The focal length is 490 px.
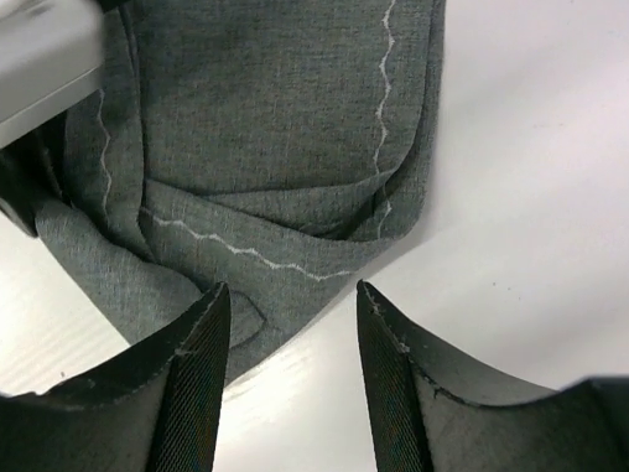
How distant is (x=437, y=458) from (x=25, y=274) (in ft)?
0.88

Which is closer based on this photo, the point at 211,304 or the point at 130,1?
the point at 211,304

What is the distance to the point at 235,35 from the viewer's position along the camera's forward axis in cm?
24.7

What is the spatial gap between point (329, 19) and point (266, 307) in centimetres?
14.9

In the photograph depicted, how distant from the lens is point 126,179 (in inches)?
9.97

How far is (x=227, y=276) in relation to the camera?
25.1cm

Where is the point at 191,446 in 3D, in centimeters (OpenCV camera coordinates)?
(-2.5, 4.3, 9.8)

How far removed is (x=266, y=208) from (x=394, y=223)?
0.215ft

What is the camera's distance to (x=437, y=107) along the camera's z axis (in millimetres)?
241

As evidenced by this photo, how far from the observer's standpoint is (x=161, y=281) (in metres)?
0.25

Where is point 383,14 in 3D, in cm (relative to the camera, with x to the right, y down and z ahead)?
(3.4, -11.0, 23.8)

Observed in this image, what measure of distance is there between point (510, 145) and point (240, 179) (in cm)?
13.7

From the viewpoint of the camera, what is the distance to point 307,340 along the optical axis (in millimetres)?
250

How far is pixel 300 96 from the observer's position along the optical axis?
0.811ft

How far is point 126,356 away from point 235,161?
0.17 m

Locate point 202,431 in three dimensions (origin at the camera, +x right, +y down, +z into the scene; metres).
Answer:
(-0.026, 0.044, 0.109)

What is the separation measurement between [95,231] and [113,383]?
0.637 feet

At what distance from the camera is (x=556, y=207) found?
0.24m

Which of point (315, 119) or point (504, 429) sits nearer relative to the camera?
point (504, 429)

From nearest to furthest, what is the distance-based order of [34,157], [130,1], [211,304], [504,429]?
[504,429] → [211,304] → [34,157] → [130,1]

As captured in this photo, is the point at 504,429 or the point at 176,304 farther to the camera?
the point at 176,304

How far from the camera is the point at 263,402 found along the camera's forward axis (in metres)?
0.25

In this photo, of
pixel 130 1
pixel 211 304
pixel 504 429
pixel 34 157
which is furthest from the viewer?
pixel 130 1
